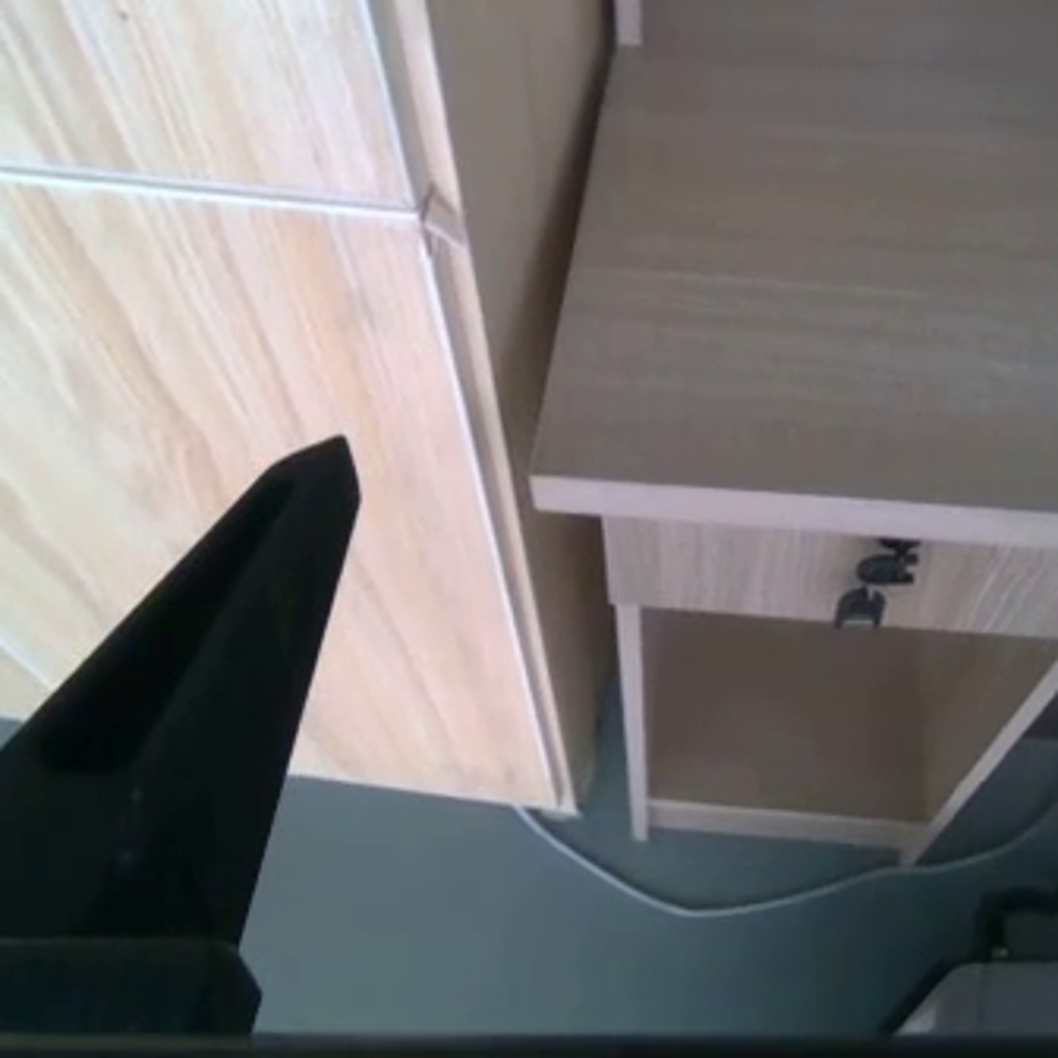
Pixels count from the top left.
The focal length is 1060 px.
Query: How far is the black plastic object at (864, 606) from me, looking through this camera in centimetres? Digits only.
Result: 52.4
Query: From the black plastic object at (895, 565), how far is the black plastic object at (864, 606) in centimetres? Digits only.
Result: 3.5
